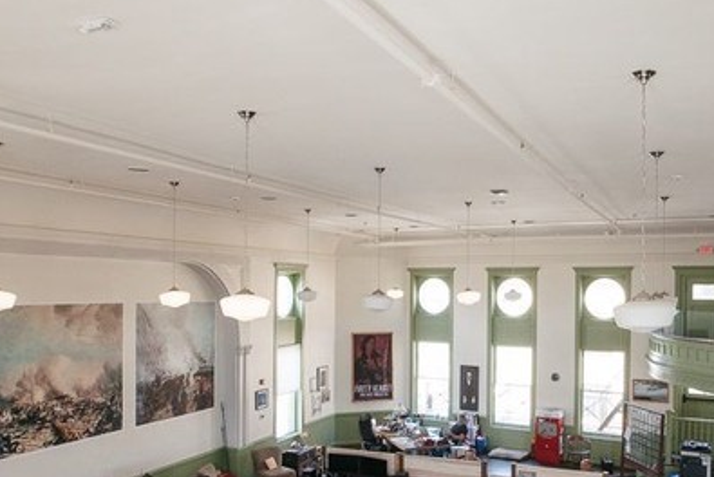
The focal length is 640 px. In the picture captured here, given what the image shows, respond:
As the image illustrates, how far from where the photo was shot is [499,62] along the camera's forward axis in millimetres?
4393

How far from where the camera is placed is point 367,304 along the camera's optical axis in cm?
1179

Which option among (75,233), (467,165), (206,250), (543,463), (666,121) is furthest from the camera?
(543,463)

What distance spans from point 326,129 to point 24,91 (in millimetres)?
2441

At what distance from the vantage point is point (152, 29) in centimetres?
411

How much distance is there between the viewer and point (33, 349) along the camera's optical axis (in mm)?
10278

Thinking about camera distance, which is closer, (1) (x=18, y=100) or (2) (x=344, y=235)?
(1) (x=18, y=100)

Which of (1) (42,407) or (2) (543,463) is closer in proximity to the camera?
(1) (42,407)

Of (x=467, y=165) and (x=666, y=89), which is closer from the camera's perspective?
(x=666, y=89)

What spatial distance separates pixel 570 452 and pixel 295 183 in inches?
412

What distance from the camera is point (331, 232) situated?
625 inches

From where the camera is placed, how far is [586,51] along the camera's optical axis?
4099 millimetres

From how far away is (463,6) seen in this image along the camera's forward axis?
3.56 m

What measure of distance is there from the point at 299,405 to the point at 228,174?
28.6ft

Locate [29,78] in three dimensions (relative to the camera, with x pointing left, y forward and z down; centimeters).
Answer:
(233, 510, -113)

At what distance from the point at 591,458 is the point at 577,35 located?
14272 millimetres

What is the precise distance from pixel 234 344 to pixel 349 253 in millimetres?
4516

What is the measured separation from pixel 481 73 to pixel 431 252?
13615 mm

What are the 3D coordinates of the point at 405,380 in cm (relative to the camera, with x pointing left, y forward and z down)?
(-146, 1804, 411)

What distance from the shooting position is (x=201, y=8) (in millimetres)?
3770

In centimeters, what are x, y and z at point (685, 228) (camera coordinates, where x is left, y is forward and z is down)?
(-755, 1393, -22)

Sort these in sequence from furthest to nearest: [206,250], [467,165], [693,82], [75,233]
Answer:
[206,250]
[75,233]
[467,165]
[693,82]

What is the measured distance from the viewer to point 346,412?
17.2 meters
